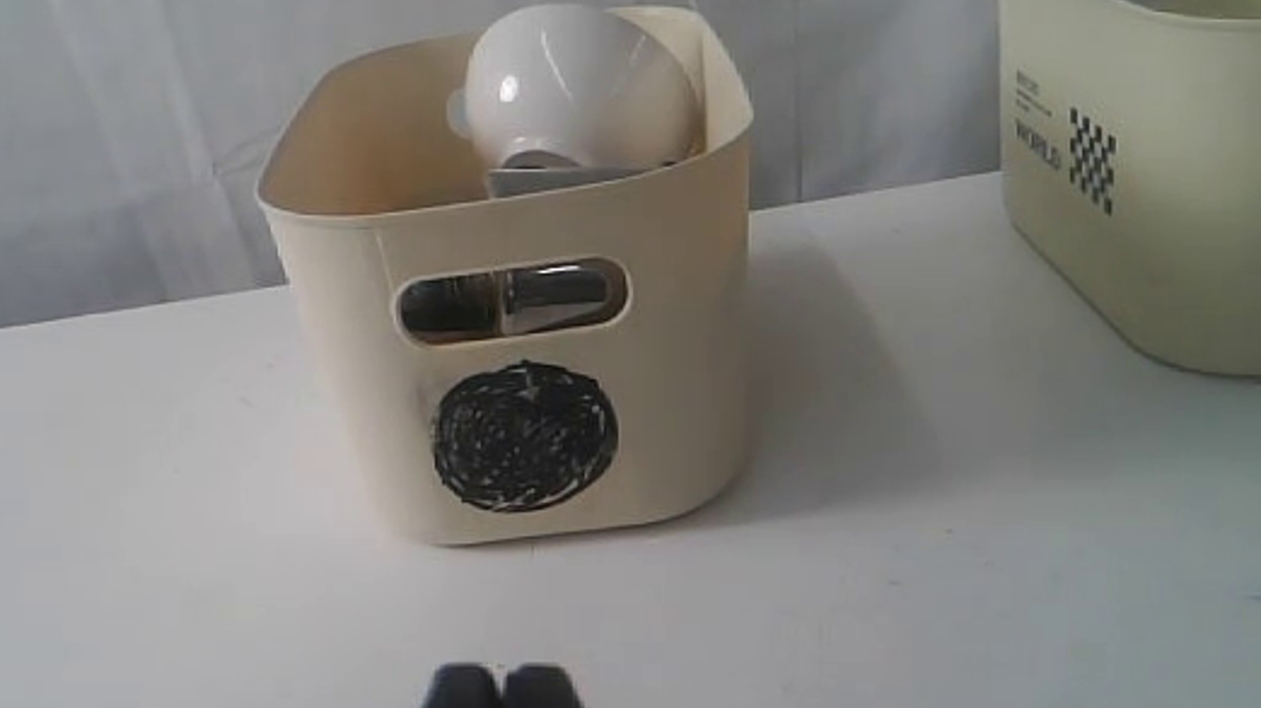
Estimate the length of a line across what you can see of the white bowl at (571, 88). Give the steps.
Real size ≈ 10.3 cm
Edge pixels: (465, 86), (692, 86)
Size in pixels = 692 − 465 = 227 px
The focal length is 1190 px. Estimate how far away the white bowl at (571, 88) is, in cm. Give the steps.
Depth = focal length × real size / size in pixels = 1190 × 10.3 / 227 = 54.0 cm
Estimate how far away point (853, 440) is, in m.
0.483
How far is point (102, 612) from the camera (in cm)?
46.6
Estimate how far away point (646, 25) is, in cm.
54.7
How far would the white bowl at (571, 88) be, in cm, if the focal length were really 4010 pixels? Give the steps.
Depth = focal length × real size / size in pixels = 4010 × 10.3 / 227 = 182.0 cm
